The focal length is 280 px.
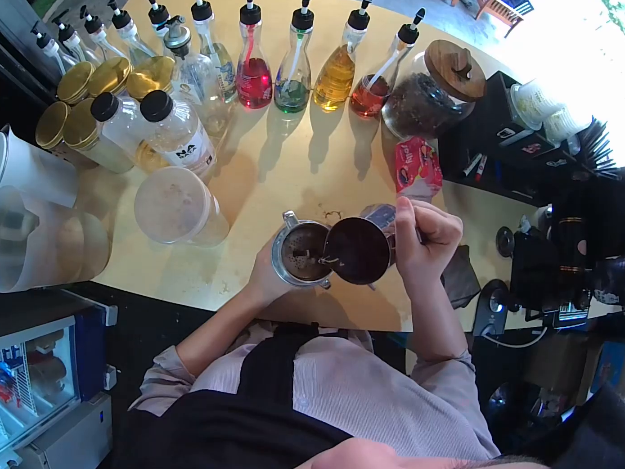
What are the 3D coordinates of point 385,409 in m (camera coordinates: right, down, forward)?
(0.075, 0.172, 0.226)

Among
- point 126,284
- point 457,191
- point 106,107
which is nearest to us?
point 106,107

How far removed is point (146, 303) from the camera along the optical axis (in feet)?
4.274

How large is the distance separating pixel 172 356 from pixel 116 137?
1.219ft

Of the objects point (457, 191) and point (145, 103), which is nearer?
point (145, 103)

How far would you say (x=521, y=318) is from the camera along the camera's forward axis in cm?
58.6

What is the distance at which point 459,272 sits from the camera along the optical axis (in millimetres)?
536

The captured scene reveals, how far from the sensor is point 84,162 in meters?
0.443

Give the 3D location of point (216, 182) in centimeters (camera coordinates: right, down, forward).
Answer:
(-18.1, -9.8, 49.5)

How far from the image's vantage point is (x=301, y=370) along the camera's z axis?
28.3 cm

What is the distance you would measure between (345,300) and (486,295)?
365 mm

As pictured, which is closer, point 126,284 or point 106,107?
point 106,107

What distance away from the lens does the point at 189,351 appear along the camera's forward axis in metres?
0.389

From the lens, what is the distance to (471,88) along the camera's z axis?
35.8 centimetres

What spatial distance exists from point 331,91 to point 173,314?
1386mm

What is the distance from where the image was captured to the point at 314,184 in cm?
51.9

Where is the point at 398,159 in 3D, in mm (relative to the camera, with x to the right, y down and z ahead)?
(176, -150, 529)

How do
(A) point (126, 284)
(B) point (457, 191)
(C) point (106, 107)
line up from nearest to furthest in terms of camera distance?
1. (C) point (106, 107)
2. (A) point (126, 284)
3. (B) point (457, 191)

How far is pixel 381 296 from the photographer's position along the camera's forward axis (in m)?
0.523

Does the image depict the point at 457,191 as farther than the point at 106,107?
Yes

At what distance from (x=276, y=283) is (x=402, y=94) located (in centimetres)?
42.9

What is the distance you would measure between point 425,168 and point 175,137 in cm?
41.4

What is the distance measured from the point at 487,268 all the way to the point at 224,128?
667 mm
